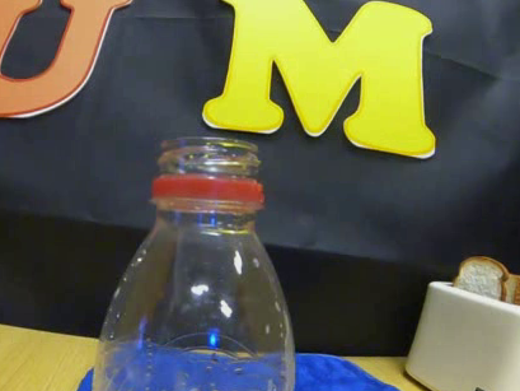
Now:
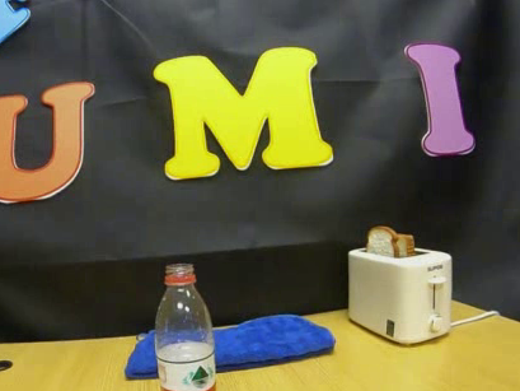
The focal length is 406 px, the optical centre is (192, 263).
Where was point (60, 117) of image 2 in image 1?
[77, 23]
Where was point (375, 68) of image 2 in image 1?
[494, 61]
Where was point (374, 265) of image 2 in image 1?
[479, 309]
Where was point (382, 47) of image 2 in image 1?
[503, 41]
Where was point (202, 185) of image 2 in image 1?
[252, 144]
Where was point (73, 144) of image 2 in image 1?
[83, 56]
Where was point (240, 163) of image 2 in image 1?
[312, 127]
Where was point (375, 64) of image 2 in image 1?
[495, 57]
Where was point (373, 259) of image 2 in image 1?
[477, 300]
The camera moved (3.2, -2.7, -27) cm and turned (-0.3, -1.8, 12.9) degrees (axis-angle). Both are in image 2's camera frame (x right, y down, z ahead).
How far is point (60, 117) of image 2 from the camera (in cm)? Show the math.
Match in image 1: (77, 23)
Lens distortion: too large to triangulate
Depth by eye ≈ 79.1 cm
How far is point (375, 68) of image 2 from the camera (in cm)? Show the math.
Match in image 1: (494, 61)
Lens distortion: too large to triangulate
Depth by eye ≈ 72.8 cm
